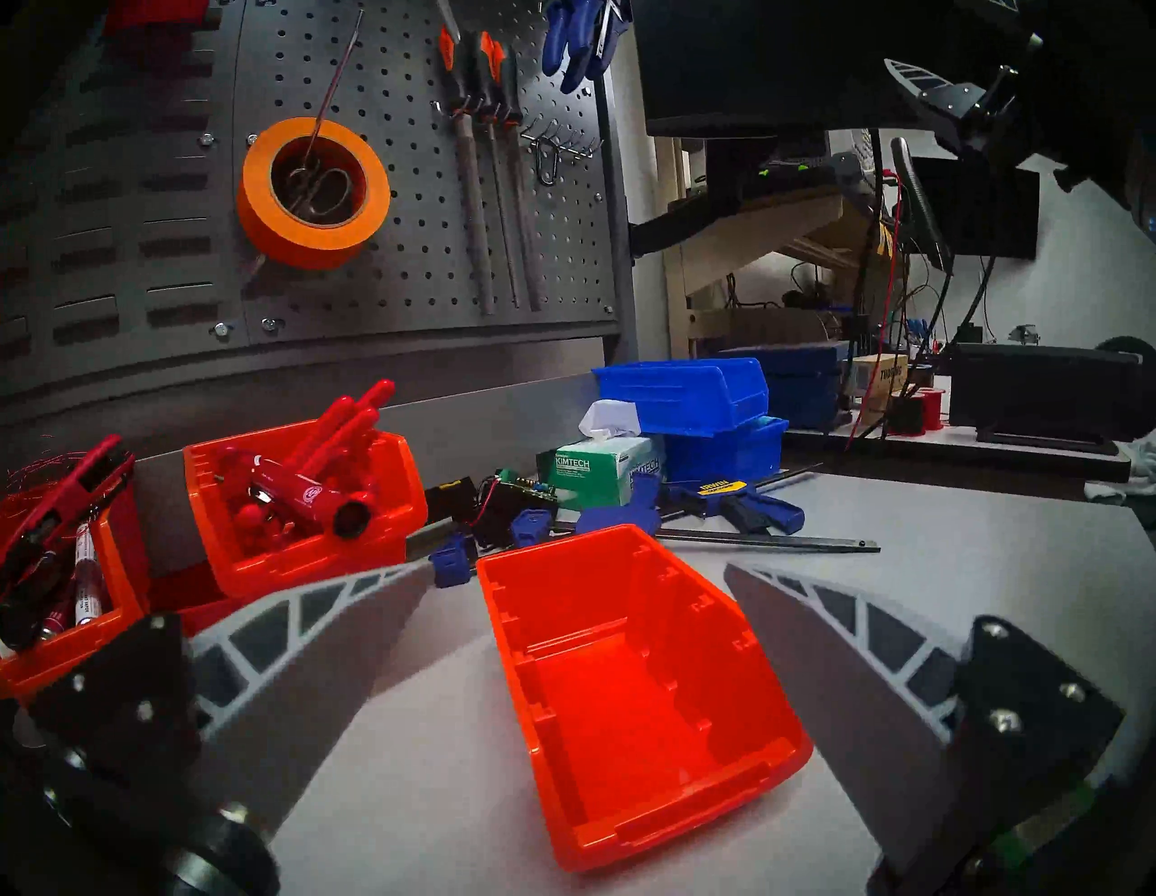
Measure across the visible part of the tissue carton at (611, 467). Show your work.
Actual size ≈ 14.0 cm
Edge pixels: (547, 478), (661, 460)
Size in the image = √((661 - 547)² + (478 - 460)²) = 115 px
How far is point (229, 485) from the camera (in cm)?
18.7
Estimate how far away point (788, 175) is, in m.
0.61
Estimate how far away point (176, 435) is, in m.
0.28
